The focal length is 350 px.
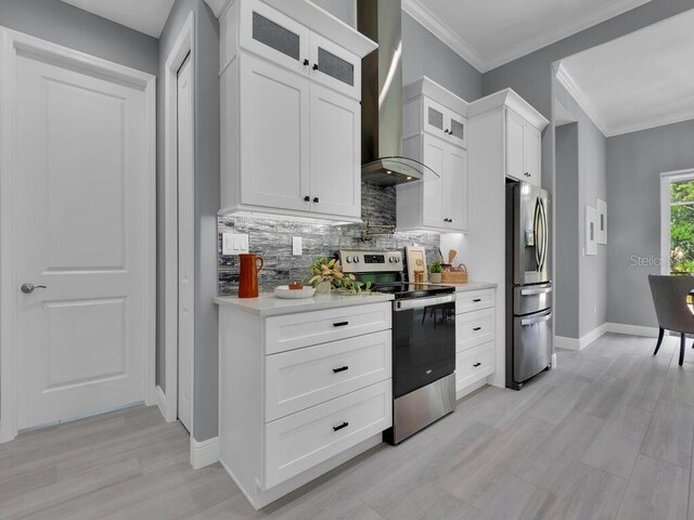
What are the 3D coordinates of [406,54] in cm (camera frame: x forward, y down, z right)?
(309, -184, 53)

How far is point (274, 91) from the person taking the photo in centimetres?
192

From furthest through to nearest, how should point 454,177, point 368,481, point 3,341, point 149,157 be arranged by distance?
1. point 454,177
2. point 149,157
3. point 3,341
4. point 368,481

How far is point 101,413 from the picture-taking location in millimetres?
2570

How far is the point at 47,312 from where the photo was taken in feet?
7.70

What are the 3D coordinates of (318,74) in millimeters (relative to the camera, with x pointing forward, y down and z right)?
(2109, -1136, -175)

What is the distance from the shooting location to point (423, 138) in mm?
2893

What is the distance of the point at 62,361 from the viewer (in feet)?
7.92

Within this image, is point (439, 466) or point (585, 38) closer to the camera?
point (439, 466)

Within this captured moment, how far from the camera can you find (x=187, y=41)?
210cm

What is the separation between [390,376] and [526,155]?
2.66 meters

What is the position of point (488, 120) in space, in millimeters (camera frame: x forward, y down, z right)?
(3229, -1302, 1323)

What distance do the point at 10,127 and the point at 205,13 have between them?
144 centimetres

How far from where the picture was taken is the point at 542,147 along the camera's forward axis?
146 inches

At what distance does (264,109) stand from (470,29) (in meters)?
2.70

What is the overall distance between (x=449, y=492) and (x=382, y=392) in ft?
1.90

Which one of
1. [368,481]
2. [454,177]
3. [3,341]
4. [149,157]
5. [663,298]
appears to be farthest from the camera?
[663,298]

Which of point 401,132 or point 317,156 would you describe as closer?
point 317,156

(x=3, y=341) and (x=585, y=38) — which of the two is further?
(x=585, y=38)

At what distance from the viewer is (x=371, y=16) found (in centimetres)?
263

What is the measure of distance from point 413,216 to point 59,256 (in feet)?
8.69

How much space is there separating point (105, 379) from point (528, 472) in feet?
9.49

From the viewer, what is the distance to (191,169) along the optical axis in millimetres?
2010
